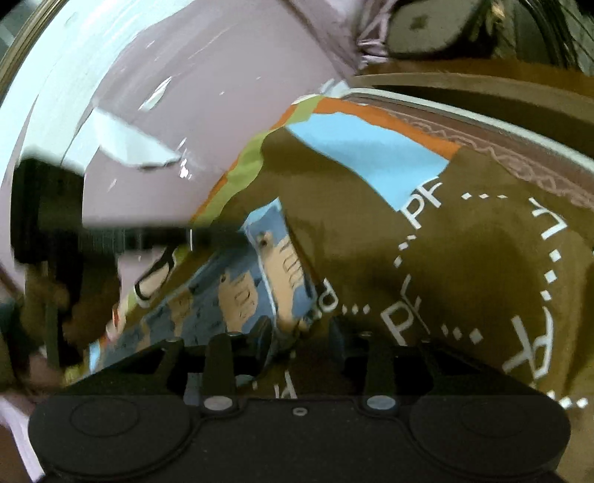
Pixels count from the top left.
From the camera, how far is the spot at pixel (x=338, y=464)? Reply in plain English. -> Somewhere near 3.9 cm.
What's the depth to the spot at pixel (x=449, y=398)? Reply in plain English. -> About 5.2 cm from the camera.
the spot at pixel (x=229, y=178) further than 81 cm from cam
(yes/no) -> no
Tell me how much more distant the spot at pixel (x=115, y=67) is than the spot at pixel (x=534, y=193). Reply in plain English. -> Just about 21.8 cm.
